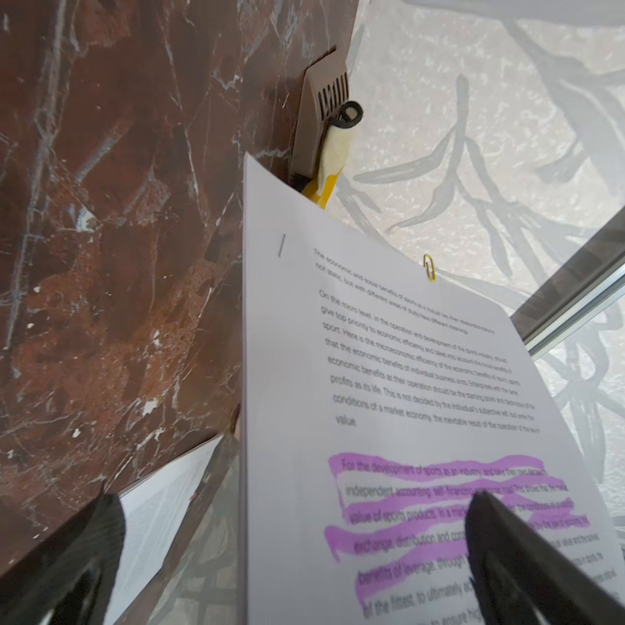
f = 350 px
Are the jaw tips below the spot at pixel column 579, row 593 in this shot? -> No.
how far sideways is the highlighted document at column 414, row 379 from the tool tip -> Looks like 6.2 cm right.
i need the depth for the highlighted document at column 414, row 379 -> The camera is 17.4 cm from the highlighted document at column 414, row 379.
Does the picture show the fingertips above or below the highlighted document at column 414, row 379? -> In the picture, the fingertips are below the highlighted document at column 414, row 379.
